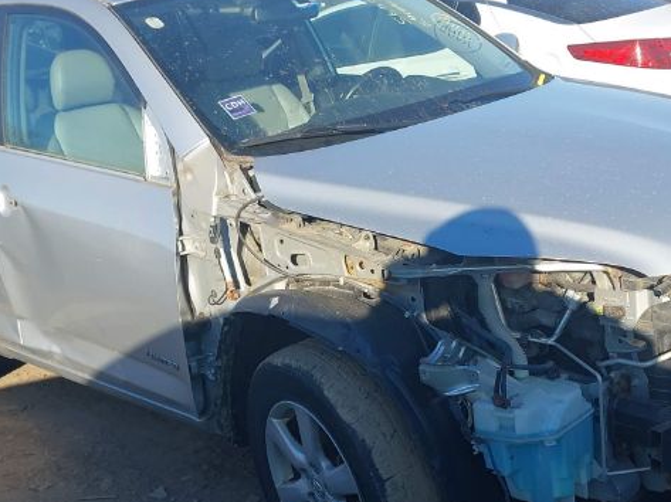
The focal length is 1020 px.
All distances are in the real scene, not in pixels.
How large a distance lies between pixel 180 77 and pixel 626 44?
4144 mm

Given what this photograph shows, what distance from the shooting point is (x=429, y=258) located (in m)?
2.98

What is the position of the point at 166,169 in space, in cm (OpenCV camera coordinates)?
(-59, -28, 362)

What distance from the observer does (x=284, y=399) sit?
3235 millimetres

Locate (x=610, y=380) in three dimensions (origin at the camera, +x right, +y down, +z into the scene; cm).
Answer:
(74, 35, 273)

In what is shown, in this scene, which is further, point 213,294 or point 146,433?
point 146,433

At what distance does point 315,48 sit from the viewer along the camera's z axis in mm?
4120

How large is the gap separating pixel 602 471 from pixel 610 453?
55 millimetres

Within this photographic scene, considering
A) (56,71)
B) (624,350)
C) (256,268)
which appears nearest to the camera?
(624,350)

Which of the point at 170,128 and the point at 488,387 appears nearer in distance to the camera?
the point at 488,387

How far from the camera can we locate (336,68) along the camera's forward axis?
160 inches

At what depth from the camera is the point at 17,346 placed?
473 cm

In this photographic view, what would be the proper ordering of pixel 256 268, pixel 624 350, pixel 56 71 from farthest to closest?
pixel 56 71
pixel 256 268
pixel 624 350

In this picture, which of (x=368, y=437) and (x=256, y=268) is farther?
(x=256, y=268)

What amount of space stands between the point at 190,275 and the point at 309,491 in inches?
34.3

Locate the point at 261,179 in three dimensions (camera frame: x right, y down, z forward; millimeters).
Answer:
(-242, -234, 3393)

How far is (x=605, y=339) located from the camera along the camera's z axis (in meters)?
2.76

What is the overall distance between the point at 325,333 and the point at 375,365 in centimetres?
20

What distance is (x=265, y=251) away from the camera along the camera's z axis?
135 inches

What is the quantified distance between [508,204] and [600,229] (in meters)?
0.29

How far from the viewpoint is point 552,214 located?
2.81 m

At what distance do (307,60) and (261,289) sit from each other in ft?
3.56

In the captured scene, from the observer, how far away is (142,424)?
496cm
